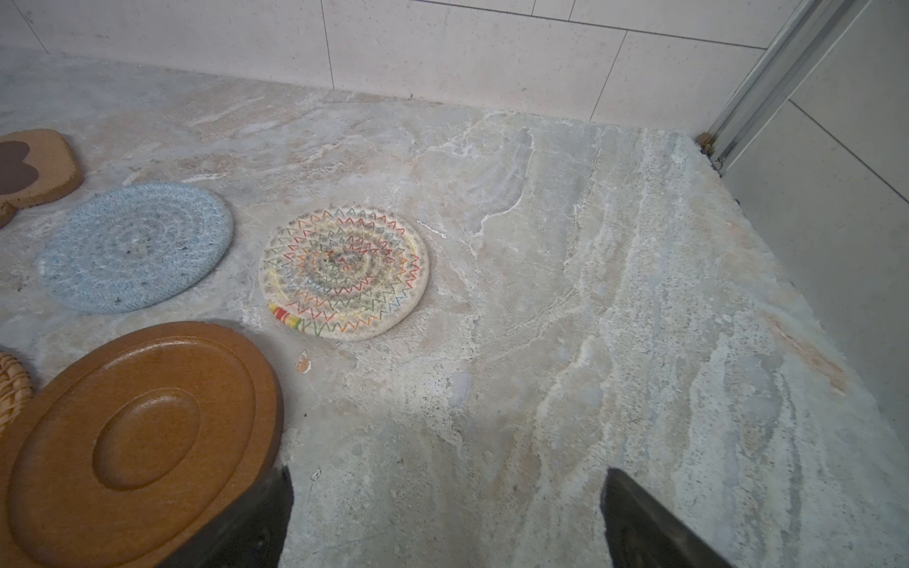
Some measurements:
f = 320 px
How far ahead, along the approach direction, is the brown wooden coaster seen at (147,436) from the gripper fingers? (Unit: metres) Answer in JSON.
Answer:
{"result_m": 0.039}
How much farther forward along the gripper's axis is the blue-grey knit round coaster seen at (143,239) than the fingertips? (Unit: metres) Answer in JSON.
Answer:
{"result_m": 0.140}
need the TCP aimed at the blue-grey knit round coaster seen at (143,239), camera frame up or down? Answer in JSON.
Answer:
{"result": "up"}
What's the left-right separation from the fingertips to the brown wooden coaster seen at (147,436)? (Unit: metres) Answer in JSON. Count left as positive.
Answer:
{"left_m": 0.133}
